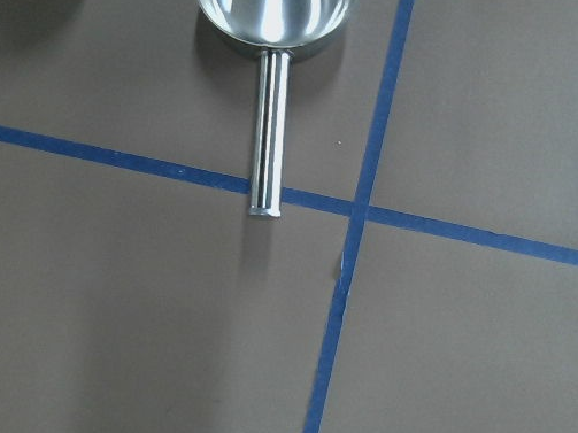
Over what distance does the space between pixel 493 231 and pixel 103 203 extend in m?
0.253

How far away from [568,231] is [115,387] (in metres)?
0.309

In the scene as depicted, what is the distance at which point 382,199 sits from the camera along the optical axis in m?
0.345

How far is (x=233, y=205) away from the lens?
1.125 feet

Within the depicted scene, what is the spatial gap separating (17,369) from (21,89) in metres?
0.180

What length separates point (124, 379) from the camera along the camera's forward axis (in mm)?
338

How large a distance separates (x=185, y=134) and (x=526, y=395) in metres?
0.278

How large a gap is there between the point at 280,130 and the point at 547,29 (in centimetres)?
19.8

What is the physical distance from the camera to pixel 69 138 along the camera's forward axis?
0.342m

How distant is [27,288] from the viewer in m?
0.339

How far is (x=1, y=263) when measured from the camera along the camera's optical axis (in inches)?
13.35

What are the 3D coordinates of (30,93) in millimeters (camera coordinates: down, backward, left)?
(-79, -343, 167)

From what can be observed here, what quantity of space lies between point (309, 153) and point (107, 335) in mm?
175

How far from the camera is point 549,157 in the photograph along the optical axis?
348 mm

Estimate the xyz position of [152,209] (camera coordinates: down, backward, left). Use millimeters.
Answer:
(-4, -342, 88)

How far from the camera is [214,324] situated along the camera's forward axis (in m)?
0.340

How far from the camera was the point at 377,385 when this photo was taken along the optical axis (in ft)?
1.118

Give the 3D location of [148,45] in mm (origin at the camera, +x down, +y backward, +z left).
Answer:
(-111, -345, 91)
